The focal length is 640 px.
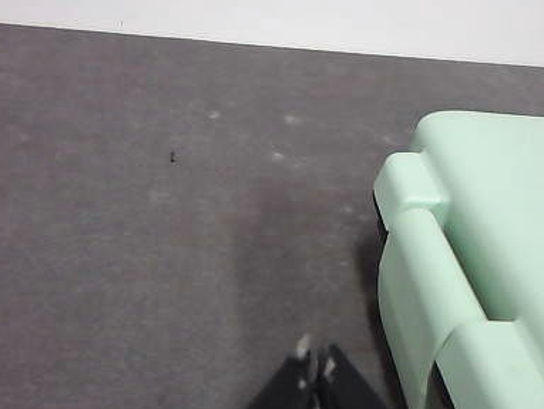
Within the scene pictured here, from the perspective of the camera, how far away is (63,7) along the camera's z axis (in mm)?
673

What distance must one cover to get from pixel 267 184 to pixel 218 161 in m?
0.043

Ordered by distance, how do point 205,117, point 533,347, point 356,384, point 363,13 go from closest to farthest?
point 356,384 < point 533,347 < point 205,117 < point 363,13

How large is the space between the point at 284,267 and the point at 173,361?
91 millimetres

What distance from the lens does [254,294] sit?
336mm

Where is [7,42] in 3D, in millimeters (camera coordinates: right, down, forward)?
(-246, -152, 630)

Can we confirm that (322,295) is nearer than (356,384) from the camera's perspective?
No

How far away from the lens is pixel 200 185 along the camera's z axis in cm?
42.8

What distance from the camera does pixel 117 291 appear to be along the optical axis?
1.080 feet

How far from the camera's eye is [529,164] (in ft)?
0.966

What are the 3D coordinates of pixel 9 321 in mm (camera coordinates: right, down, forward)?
(-120, 54, 305)

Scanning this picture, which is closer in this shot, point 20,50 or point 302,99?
point 302,99

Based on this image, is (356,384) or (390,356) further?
(390,356)

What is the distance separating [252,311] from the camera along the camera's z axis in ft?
1.065

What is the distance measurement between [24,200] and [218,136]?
15.4 cm

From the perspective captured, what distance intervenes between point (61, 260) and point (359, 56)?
450 millimetres

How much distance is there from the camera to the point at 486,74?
0.687 metres

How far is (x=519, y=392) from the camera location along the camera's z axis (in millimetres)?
181

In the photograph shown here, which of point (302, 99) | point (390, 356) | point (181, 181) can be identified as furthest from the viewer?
point (302, 99)

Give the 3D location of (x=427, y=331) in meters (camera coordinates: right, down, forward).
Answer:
(0.056, 0.045, 0.228)

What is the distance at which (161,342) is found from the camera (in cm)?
30.1

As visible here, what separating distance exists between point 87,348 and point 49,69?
1.169 ft

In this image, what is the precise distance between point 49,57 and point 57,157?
20.0 cm
